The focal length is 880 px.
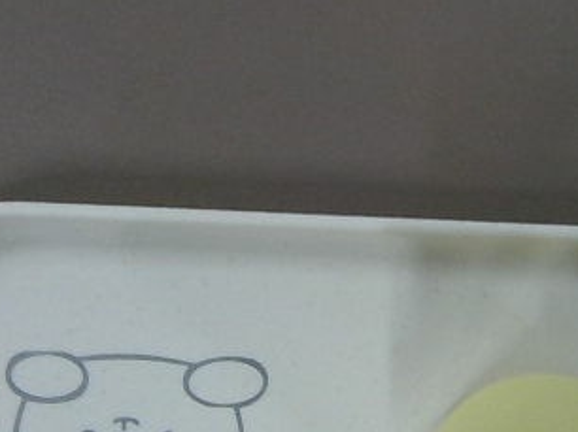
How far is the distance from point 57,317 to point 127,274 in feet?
0.062

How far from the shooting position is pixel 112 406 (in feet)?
0.687

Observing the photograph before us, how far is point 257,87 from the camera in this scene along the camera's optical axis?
205mm

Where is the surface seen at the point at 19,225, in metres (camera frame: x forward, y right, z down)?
(0.199, -0.060, 0.002)

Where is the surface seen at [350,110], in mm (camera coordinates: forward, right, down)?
(205, 14, -25)

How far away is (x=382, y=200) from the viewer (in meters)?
0.207

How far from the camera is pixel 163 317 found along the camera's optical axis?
20.7 cm

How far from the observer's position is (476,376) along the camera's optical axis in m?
0.210

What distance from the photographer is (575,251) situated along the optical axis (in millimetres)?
205

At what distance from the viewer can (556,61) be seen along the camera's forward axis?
205 mm

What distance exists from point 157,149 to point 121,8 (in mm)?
34

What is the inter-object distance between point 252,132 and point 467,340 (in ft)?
0.233

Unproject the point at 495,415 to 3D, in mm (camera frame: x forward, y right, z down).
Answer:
(201, 47, 46)

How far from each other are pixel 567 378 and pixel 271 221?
3.18 inches

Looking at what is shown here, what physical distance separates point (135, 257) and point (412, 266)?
65mm

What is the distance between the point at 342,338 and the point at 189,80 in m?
0.070

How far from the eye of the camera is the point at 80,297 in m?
0.207

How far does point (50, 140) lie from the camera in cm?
20.6
